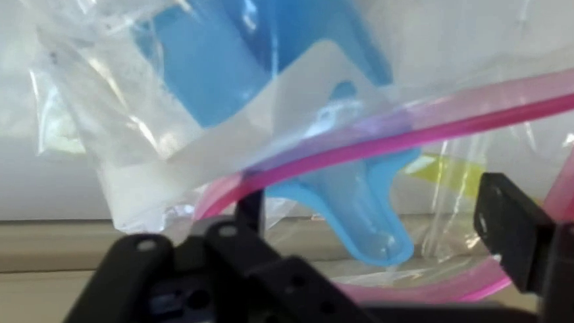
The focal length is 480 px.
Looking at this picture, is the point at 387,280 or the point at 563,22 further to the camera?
the point at 387,280

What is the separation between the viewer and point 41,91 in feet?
0.727

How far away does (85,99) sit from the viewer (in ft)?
0.739

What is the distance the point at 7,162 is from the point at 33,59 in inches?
2.82

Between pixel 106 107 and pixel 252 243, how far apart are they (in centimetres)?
14.4

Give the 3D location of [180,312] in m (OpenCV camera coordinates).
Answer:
(-0.025, 0.036, 0.115)

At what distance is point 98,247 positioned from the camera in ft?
1.012

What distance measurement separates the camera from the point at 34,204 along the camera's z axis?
276mm

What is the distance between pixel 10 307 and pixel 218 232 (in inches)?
9.09

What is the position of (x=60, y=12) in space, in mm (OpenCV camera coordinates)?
(-92, -61, 193)

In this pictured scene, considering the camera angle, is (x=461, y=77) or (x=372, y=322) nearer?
(x=372, y=322)

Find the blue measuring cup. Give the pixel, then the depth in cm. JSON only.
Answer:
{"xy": [224, 58], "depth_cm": 18.7}

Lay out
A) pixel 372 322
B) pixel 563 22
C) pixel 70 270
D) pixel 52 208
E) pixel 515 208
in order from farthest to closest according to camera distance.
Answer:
pixel 70 270, pixel 52 208, pixel 563 22, pixel 515 208, pixel 372 322

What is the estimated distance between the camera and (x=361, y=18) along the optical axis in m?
0.213

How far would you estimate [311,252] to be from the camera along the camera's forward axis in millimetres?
342

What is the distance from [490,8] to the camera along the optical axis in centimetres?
22.3

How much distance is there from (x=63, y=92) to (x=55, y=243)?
0.120m

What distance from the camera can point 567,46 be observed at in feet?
0.809
